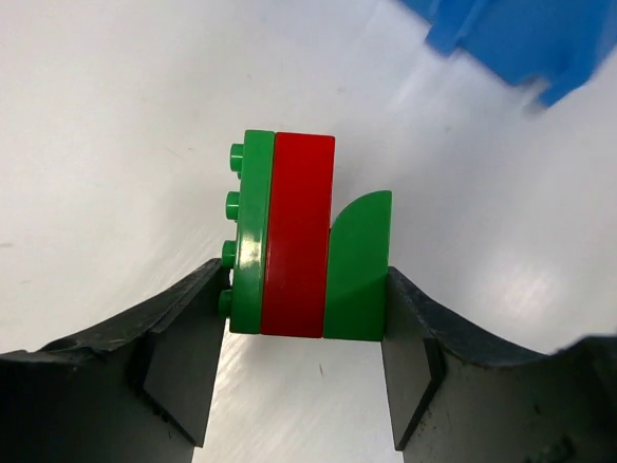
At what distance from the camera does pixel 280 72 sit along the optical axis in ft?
0.783

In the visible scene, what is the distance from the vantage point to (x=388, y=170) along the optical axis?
230 millimetres

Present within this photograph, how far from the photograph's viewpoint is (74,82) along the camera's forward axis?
0.240 metres

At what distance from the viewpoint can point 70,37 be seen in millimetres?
244

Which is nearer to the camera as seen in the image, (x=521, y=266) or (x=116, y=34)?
(x=521, y=266)

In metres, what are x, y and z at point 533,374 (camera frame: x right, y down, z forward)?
(0.017, 0.011, 0.031)

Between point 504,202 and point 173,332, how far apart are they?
7.85 inches

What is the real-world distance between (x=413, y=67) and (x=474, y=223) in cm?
9.7

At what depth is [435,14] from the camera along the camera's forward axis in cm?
20.9

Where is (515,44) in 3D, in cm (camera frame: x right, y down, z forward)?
(10.0, -9.0, 19.6)

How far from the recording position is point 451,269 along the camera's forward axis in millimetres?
223

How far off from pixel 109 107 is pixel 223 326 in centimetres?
16.8

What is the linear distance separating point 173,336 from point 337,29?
0.706ft

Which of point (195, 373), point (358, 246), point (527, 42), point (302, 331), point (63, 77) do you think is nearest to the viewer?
point (195, 373)

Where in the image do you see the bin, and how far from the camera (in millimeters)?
[530, 24], 178 millimeters

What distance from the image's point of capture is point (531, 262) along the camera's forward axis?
0.223 metres

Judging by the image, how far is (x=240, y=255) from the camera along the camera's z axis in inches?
5.27

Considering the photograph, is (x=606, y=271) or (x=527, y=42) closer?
(x=527, y=42)
